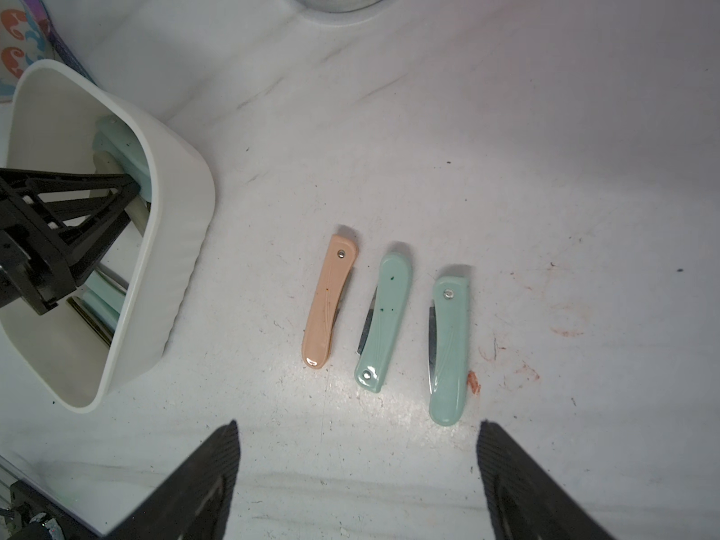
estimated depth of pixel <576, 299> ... 18.2 cm
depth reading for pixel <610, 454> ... 18.6 cm
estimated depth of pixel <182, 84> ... 25.4 cm
